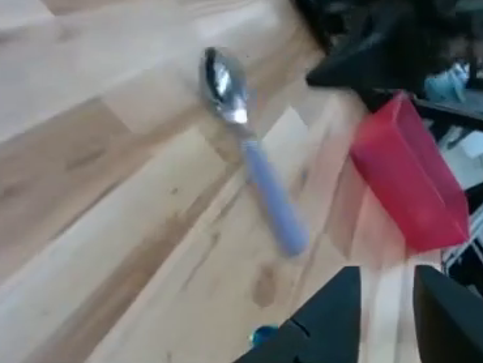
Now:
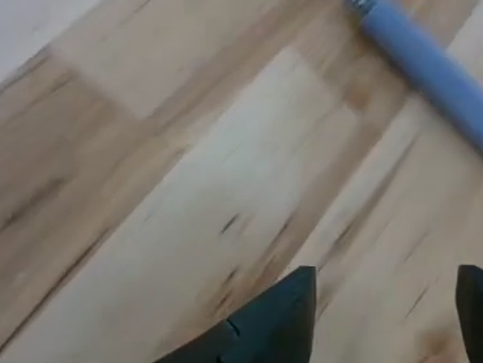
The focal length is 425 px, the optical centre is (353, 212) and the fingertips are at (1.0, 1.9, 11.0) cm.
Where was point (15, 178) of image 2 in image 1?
[81, 144]
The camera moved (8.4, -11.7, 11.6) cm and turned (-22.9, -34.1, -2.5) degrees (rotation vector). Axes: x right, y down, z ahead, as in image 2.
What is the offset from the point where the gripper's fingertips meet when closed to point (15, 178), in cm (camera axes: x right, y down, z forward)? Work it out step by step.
Same point in image 1: (81, 144)
Lens distortion: small
Without the rotation = (81, 144) rotated by (22.9, 34.1, 2.5) degrees = (357, -34)
Parallax in x = 357 - 15 = 342 px
Pixels from centre = 357 - 353 = 4 px
Depth = (focal length × move right - pixels from centre × move ahead) / parallax = (425 × 8.4 - 4 × 11.6) / 342 = (3570 - 46.4) / 342 = 3523.6 / 342 = 10.3 cm
Right of the camera = (x - centre x) × depth / focal length = (15 - 353) × 10.3 / 425 = -8.2 cm
Down from the camera = (y - centre y) × depth / focal length = (178 - 212) × 10.3 / 425 = -0.8 cm
Offset = (right, down, depth) - fingertips = (-8.2, -0.8, 10.3) - (1.0, 1.9, 11.0) = (-9.2, -2.7, -0.7) cm
If I closed now, would that point be between the fingertips? no
